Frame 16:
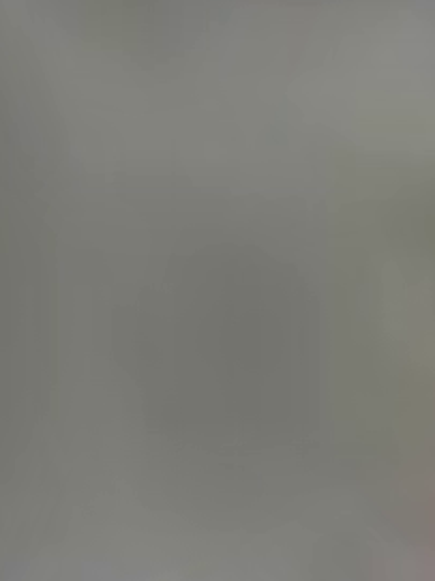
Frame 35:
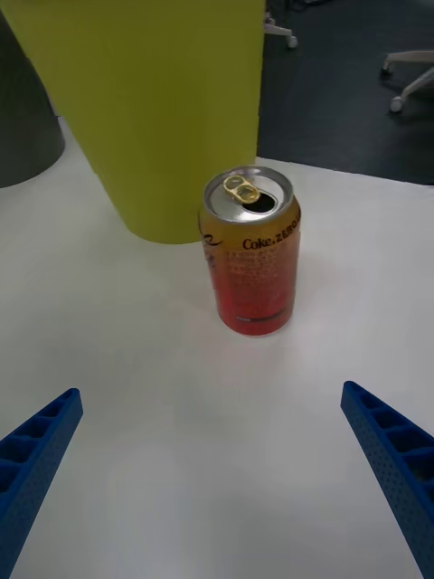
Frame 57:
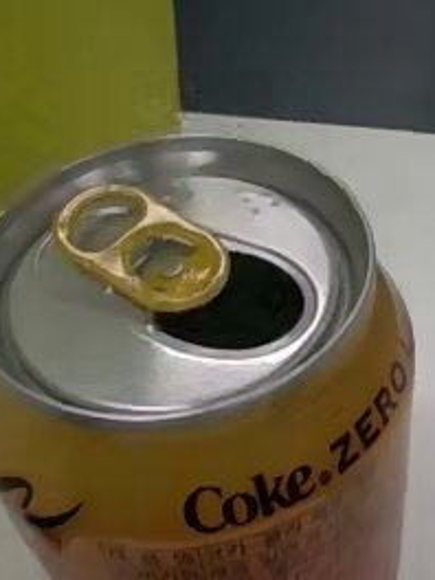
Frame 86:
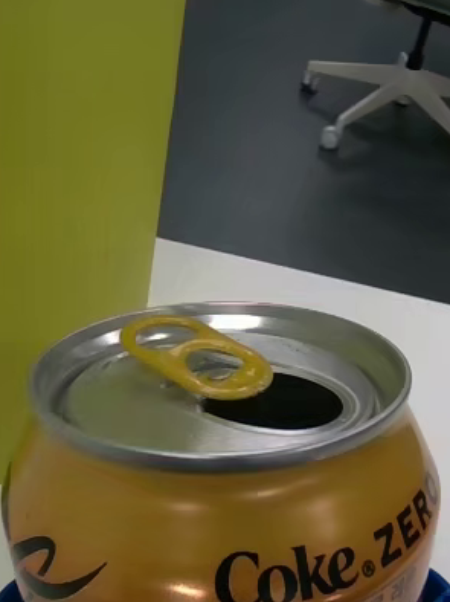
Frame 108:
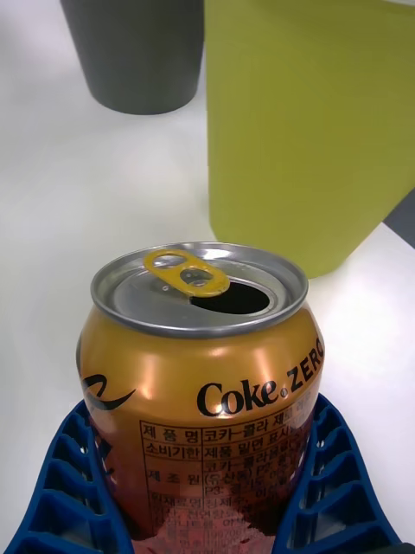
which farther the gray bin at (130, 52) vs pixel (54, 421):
The gray bin at (130, 52)
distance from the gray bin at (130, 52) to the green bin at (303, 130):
30.6cm
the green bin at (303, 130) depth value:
19.4cm
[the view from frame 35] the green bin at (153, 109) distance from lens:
25.4cm
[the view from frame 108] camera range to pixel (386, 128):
18.2cm
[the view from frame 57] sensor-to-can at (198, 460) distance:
10.2cm
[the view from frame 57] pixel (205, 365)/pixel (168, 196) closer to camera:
Pixel (205, 365)
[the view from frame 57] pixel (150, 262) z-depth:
11.8cm
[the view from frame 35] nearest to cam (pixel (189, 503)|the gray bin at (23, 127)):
Pixel (189, 503)
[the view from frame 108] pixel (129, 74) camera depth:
42.1cm
